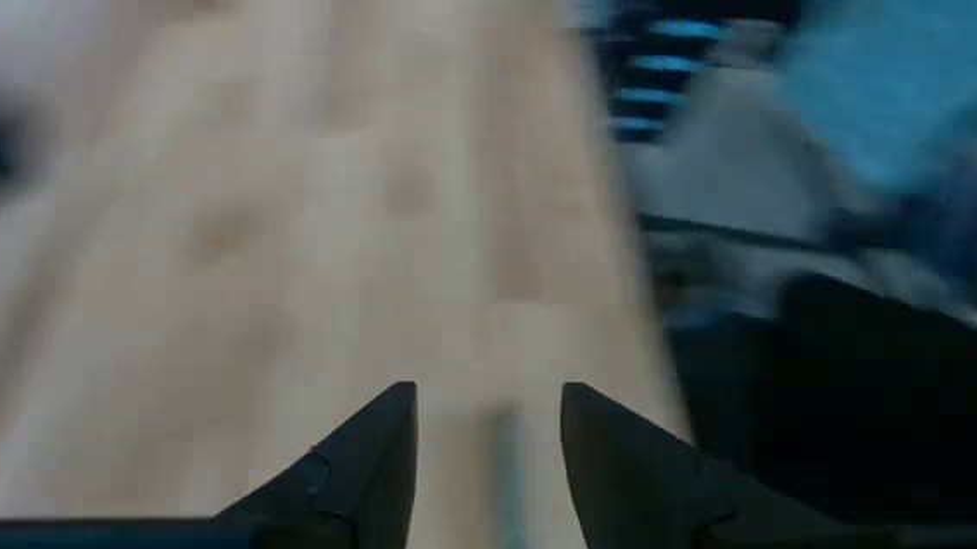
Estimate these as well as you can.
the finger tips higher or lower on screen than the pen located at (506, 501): higher
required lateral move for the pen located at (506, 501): right
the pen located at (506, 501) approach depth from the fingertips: 11.8 cm
